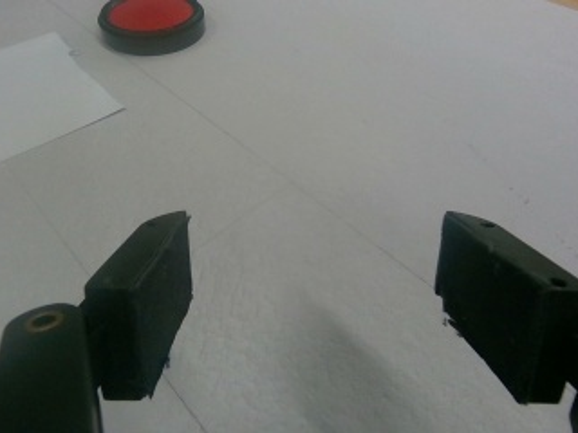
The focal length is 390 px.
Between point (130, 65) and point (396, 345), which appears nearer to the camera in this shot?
point (396, 345)

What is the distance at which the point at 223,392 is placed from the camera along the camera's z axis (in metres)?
0.123

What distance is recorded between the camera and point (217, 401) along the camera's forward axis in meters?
0.122

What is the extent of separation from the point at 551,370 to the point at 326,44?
241 millimetres

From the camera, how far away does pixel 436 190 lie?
0.182m

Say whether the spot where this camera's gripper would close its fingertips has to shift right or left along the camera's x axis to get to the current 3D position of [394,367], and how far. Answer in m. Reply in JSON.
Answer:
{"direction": "right", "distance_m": 0.029}

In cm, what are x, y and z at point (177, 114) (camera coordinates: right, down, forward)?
(-6.0, -5.5, 20.9)

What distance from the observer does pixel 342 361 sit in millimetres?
131

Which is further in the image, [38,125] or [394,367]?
[38,125]

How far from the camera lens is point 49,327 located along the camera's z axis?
6.1 cm

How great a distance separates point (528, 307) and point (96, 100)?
0.223m

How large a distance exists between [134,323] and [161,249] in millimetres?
17

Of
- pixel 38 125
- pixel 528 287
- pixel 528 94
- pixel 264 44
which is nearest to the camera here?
pixel 528 287

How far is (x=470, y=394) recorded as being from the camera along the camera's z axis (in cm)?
12.7

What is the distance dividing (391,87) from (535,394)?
19.6 cm

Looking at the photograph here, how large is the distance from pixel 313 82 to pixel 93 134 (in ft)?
0.413

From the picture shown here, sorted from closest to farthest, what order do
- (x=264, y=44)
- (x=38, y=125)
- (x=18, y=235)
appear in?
(x=18, y=235)
(x=38, y=125)
(x=264, y=44)

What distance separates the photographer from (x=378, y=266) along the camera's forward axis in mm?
155

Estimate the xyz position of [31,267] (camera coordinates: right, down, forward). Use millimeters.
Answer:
(-99, 20, 148)

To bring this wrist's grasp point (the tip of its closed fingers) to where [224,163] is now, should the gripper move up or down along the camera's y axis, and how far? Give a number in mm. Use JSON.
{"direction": "up", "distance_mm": 32}

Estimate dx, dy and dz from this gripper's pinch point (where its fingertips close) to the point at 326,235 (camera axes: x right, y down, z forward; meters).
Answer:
(0.009, 0.001, 0.051)

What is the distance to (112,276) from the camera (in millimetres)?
68

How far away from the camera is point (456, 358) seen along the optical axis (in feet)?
0.438

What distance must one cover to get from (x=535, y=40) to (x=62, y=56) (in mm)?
317

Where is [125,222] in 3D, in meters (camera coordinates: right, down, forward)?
(-0.069, 0.003, 0.163)

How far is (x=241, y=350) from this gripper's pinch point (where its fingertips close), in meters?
0.049
